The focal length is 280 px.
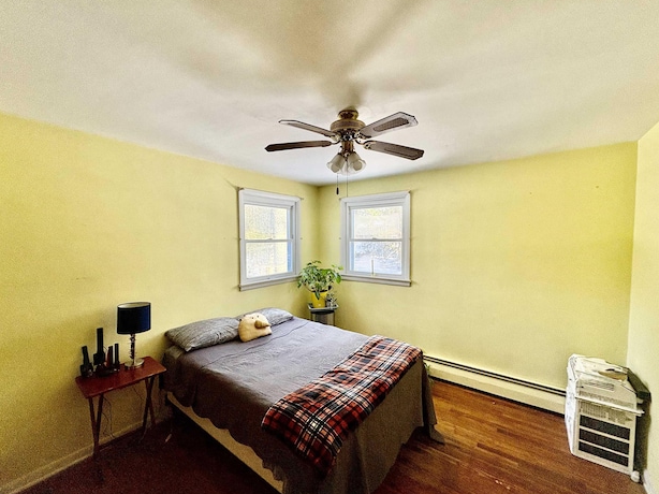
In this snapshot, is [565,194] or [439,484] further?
[565,194]

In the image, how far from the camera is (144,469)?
191cm

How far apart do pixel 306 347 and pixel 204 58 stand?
2211 millimetres

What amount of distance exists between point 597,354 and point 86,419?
423cm

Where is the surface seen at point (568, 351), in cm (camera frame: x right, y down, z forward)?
(221, 97, 260)

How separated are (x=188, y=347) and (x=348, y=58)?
239cm

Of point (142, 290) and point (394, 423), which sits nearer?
point (394, 423)

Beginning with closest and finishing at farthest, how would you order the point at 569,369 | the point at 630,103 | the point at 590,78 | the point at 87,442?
the point at 590,78
the point at 630,103
the point at 87,442
the point at 569,369

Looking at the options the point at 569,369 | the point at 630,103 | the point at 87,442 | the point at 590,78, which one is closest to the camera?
the point at 590,78

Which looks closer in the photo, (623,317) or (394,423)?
(394,423)

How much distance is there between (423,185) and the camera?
3.35 metres

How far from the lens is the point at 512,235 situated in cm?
284

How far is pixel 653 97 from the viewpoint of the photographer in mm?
1597

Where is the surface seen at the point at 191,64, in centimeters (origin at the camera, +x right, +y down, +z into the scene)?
(-64, -84, 128)

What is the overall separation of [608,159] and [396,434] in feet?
9.24

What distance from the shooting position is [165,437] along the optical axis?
225 centimetres

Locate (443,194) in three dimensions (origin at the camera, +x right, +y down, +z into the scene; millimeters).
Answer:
(1312, -597, 3224)

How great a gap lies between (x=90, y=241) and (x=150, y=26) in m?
1.73

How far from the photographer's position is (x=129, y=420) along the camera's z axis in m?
2.28

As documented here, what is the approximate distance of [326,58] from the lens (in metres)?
1.24

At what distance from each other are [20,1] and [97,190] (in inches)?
58.2

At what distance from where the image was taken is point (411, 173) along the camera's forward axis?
11.2 ft

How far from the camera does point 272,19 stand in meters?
1.03
